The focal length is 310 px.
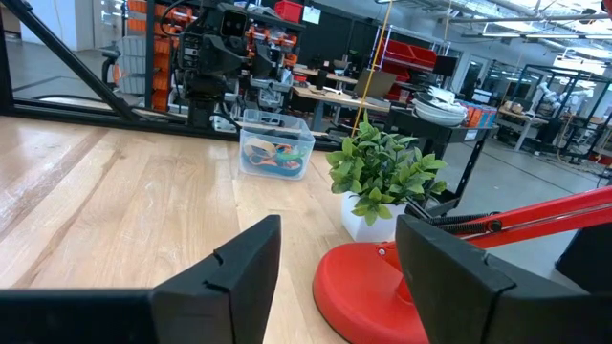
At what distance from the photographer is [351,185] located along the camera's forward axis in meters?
0.37

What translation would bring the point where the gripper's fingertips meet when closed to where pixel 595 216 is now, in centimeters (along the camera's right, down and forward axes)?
(19.0, 1.1, 10.5)

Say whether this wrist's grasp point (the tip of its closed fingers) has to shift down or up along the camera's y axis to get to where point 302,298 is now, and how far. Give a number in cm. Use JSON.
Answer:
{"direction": "down", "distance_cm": 10.8}

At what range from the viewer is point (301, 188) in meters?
0.56

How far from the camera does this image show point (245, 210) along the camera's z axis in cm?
44.7

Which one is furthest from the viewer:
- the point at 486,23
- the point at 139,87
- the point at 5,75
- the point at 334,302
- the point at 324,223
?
the point at 486,23

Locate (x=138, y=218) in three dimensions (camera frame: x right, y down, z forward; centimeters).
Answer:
(-20.8, 5.4, 37.7)

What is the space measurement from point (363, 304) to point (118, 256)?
250 millimetres

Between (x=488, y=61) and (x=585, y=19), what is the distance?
1391 millimetres

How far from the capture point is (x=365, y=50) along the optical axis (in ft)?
14.07

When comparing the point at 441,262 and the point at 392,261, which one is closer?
the point at 441,262

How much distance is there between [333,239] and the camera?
1.401ft

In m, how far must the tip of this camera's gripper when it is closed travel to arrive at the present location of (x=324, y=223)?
0.36

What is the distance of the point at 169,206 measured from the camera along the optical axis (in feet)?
1.36

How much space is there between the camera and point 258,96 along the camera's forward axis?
7.130ft

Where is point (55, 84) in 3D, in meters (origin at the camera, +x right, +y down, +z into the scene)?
(-2.491, -0.884, 3.023)

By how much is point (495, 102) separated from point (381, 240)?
566.6 centimetres

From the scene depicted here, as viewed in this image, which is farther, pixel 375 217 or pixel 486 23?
pixel 486 23

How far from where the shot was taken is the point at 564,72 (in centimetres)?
486.0

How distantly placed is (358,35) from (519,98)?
9.763ft

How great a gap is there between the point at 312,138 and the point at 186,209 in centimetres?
26.9

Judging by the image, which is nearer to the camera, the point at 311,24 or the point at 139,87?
the point at 139,87

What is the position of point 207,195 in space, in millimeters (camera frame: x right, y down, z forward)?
(-152, 32, 464)

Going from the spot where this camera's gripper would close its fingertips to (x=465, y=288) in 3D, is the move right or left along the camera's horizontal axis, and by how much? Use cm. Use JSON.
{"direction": "right", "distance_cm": 2.4}

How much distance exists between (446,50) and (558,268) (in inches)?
146.65

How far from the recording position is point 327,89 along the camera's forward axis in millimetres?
2656

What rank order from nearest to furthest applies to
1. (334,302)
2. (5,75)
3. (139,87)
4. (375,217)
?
(334,302) → (375,217) → (5,75) → (139,87)
